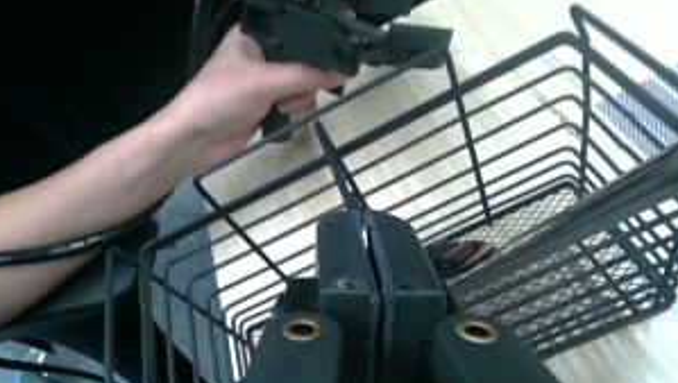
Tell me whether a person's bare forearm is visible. Yes, a person's bare forearm is visible.
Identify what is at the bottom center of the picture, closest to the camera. It is a black gripper with two jaws.
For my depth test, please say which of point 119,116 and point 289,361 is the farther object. Point 119,116.
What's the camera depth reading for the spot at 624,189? 15.9 centimeters.
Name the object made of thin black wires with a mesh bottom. It is a black wire basket.
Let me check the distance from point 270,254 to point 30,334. 20.9 centimeters.
